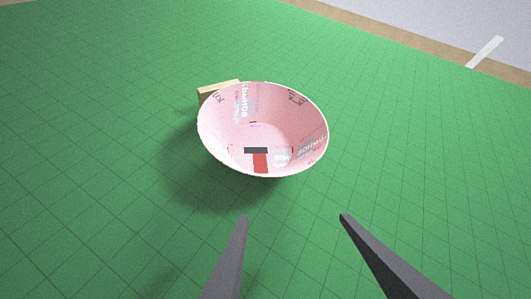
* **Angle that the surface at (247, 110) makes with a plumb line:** 34°
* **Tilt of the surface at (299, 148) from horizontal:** 56°
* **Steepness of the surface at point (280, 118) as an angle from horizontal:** 56°
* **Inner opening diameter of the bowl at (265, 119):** 16 centimetres
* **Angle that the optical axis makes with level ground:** 52°
